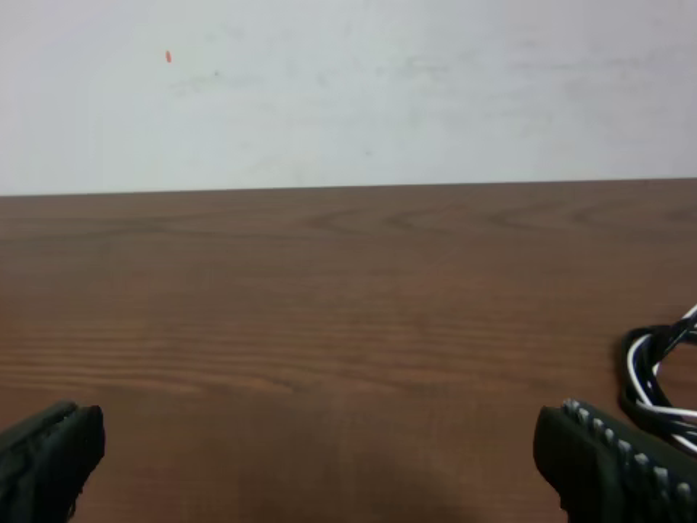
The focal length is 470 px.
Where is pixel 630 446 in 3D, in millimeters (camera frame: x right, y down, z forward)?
(45, 29, 77)

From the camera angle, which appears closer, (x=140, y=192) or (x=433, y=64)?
(x=433, y=64)

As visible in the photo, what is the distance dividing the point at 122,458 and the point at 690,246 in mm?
531

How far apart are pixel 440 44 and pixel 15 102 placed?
51.8 cm

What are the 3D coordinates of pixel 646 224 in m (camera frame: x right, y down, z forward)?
(0.318, -0.040, 0.518)

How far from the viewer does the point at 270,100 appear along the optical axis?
0.564 metres

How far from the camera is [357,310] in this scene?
39.7cm

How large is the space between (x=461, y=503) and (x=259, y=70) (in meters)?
0.487

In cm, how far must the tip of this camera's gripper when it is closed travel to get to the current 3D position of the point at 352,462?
19.9

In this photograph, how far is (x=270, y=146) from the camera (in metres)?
0.592

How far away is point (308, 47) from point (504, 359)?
400 mm

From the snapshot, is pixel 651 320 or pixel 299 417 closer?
pixel 299 417

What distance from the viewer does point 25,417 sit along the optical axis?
301 mm

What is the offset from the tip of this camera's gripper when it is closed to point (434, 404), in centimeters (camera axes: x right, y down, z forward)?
(6.2, 6.0, 21.7)

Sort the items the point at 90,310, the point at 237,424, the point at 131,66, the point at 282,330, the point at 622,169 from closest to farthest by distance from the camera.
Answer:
the point at 237,424 < the point at 282,330 < the point at 90,310 < the point at 131,66 < the point at 622,169

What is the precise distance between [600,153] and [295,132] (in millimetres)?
382

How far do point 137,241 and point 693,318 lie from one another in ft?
1.646

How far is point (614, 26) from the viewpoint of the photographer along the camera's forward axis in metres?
0.532

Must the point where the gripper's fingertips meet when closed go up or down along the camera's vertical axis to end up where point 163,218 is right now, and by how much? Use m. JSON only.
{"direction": "up", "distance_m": 0.085}

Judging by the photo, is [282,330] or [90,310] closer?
[282,330]

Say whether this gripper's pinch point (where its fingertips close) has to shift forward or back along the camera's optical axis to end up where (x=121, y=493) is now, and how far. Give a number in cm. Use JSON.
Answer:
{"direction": "forward", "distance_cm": 16.2}

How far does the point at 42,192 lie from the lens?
0.617 meters

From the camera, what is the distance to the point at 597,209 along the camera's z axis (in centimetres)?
55.1

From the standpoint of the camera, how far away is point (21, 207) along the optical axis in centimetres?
58.6

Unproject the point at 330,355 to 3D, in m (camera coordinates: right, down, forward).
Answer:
(-0.014, 0.070, 0.351)

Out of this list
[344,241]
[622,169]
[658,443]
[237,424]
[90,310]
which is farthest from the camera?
[622,169]

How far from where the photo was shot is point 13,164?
0.596 metres
